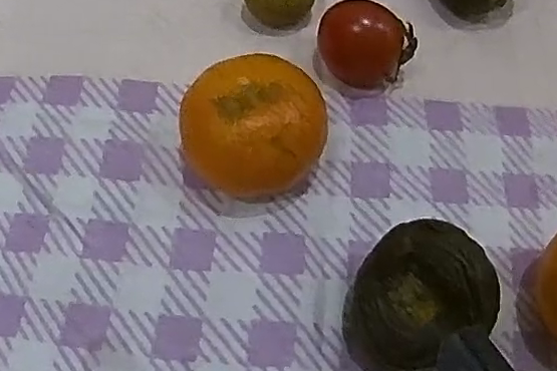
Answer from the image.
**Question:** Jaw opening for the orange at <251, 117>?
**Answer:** approximately 41 mm

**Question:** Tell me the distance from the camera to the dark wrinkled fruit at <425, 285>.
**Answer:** approximately 145 mm

